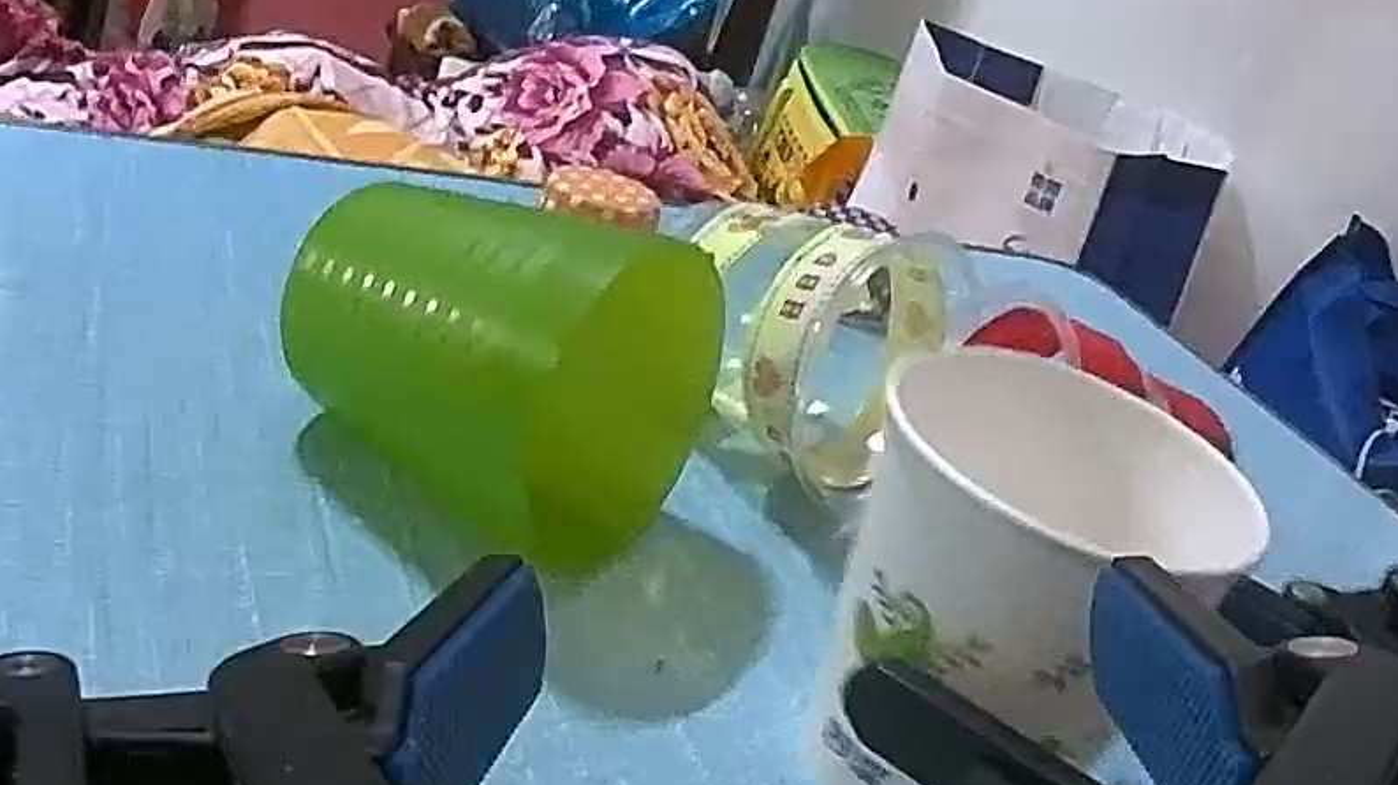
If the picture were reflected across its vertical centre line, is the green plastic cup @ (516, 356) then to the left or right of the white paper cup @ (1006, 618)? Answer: right
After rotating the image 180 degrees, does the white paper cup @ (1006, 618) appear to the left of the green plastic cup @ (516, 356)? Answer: yes
